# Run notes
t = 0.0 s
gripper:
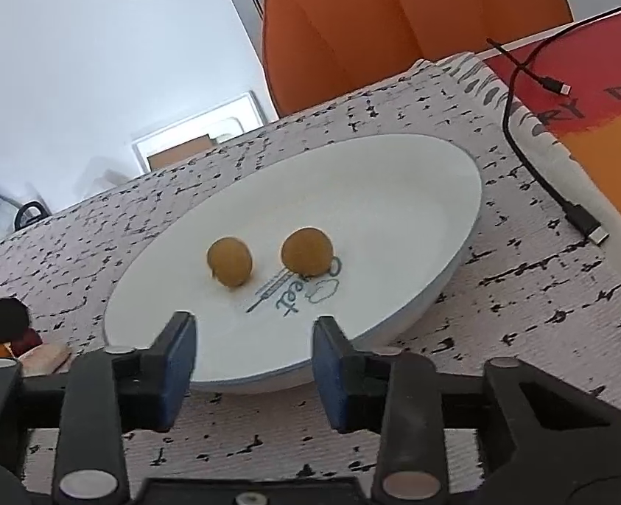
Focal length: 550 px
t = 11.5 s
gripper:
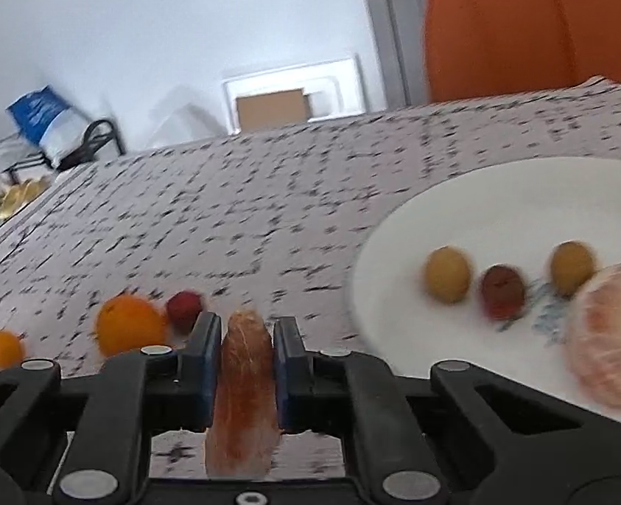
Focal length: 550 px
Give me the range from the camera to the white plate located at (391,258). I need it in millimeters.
About 278mm from the camera.
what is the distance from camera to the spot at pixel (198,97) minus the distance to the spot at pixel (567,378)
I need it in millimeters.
The spot at pixel (198,97) is 1629mm farther back.
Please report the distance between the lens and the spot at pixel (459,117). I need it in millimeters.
493mm, roughly.
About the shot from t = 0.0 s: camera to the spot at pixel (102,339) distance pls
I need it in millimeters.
It's roughly 334mm from the lens.
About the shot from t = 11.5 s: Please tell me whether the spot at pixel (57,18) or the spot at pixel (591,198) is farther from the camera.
The more distant is the spot at pixel (57,18).
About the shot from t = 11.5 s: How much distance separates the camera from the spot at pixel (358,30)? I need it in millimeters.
I'd estimate 1633mm.
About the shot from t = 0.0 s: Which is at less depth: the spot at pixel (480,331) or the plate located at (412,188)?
The spot at pixel (480,331) sits closer.
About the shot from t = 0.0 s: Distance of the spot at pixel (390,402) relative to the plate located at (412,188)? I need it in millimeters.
I'd say 226mm.
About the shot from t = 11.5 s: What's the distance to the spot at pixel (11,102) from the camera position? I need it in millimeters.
About 1949mm.
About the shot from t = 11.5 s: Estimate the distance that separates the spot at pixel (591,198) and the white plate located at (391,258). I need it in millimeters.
Roughly 125mm in a straight line.
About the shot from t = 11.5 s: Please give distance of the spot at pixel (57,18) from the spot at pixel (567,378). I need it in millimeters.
Best guess: 2050mm.
